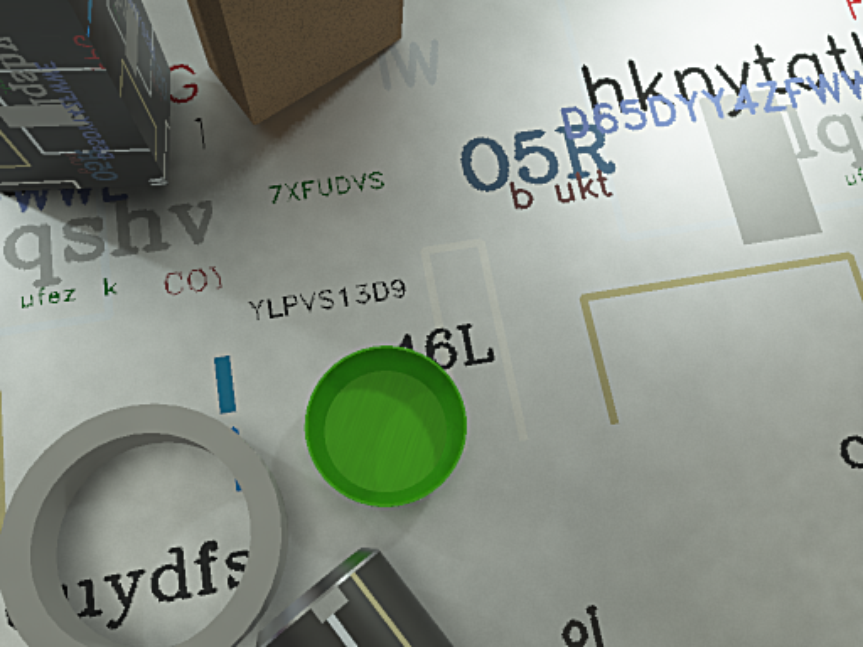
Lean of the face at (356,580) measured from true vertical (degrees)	56 deg
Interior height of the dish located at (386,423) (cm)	1.5 cm
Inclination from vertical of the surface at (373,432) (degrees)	90 deg
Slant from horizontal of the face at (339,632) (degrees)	2 deg
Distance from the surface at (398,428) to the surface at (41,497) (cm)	13.2 cm
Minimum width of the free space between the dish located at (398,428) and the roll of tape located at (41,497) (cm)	1.6 cm
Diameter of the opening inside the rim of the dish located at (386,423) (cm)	6.0 cm
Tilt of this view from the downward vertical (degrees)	17 deg
